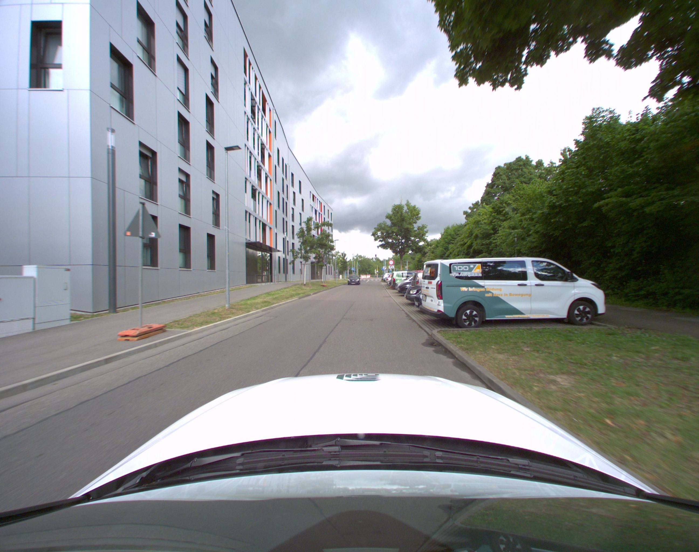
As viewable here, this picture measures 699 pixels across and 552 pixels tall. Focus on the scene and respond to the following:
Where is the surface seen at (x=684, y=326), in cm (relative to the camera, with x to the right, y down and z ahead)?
(809, 125, 642)

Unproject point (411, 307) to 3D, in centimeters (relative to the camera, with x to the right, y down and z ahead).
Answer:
(256, 150, 1184)

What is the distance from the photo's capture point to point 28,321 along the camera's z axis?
6.26m

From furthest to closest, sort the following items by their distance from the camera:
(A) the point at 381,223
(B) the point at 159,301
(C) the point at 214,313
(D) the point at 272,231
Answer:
(D) the point at 272,231 → (A) the point at 381,223 → (B) the point at 159,301 → (C) the point at 214,313

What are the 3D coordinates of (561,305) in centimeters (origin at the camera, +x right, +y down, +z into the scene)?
(568, 84, 717)

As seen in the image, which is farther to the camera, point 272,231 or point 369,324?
point 272,231

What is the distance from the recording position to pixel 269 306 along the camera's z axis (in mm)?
11409

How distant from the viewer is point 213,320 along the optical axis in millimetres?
8181

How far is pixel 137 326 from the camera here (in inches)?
267

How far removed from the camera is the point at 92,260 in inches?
334

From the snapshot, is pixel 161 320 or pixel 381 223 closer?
pixel 161 320

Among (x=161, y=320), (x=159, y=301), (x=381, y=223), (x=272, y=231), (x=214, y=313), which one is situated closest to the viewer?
(x=161, y=320)

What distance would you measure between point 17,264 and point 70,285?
3.32 metres

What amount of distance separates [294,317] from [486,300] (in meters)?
6.10

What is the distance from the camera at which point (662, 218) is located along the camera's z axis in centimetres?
948

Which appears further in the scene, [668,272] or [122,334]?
[668,272]

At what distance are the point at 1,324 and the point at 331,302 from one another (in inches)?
421

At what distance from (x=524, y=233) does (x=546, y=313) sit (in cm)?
1172

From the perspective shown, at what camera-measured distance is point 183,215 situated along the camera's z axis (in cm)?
1340

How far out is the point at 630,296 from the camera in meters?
11.1

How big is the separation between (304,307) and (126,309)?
6374 mm

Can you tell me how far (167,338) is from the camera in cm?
586

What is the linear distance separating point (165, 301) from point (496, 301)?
1302 cm
